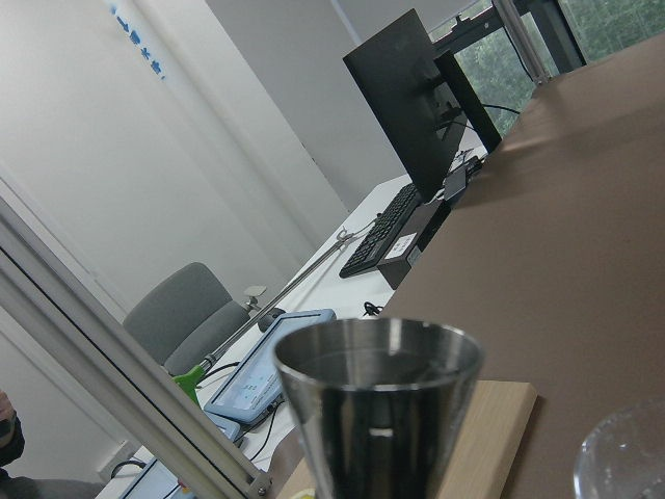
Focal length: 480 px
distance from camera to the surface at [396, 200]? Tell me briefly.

Looks like 56.4 inches.

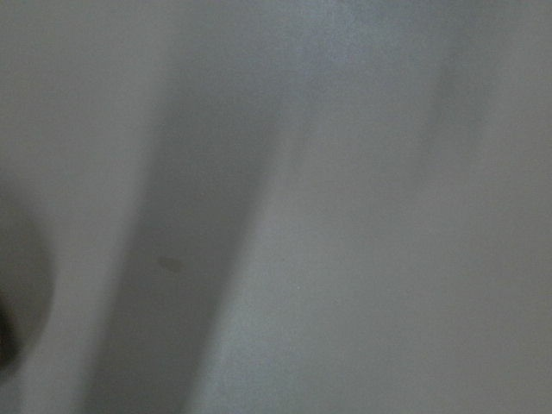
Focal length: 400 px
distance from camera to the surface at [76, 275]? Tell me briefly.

Looks like 13.3 inches.

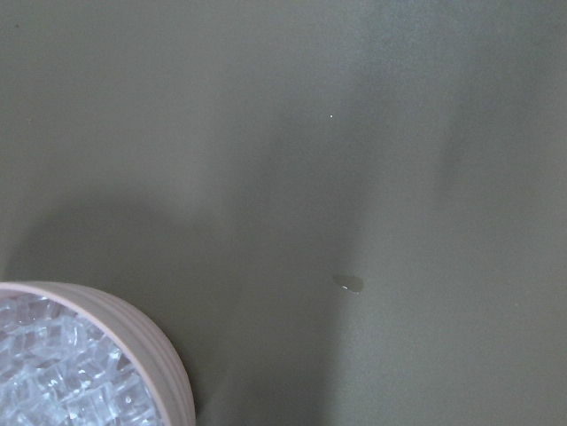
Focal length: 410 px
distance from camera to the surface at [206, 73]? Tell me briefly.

Looks like 11.8 inches.

